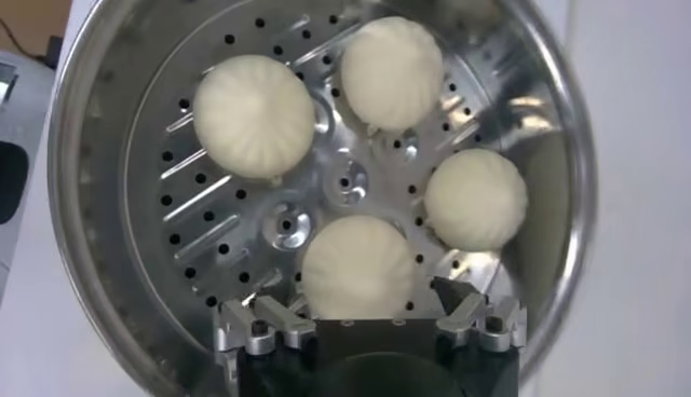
Which is farther out, the spot at 153,373 or the spot at 556,134?
the spot at 556,134
Who's farther from the camera here, the spot at 92,86 or the spot at 162,167?
the spot at 162,167
So how far away from us is the spot at 269,155 in this picture? No need to be exact.
21 cm
What depth would a depth sensor at the camera report for the spot at 217,26? No need to be exact.
24 cm
Please estimate how far the spot at 162,167 lies from the spot at 269,155. No need to be exact.
7 cm
Give me the depth of the spot at 552,60. No need to be exact.
24 cm
